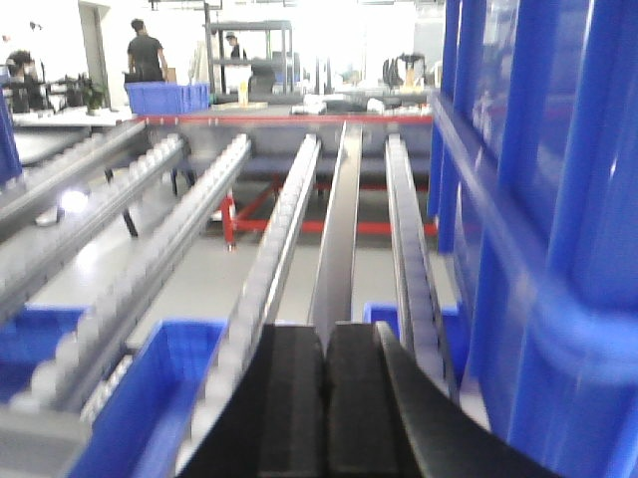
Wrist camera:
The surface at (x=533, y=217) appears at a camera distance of 0.270 m.
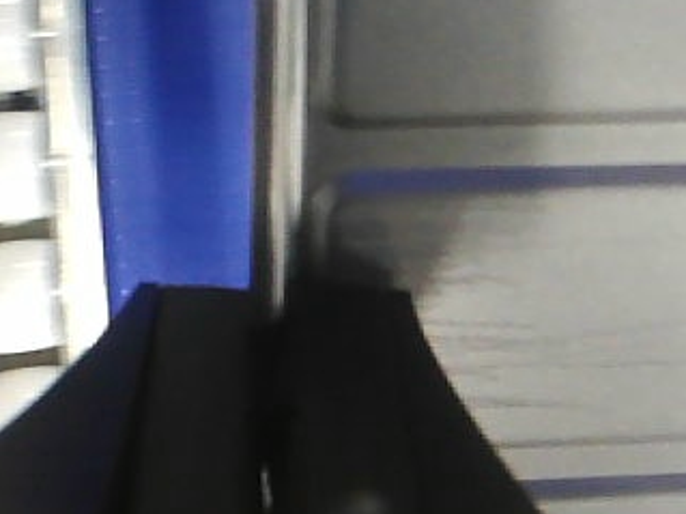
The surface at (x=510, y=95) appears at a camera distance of 0.117 m.
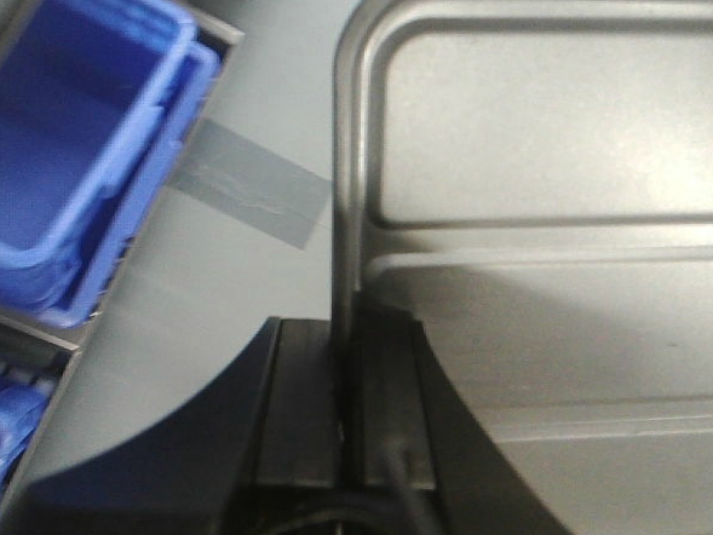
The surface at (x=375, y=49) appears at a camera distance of 0.104 m.
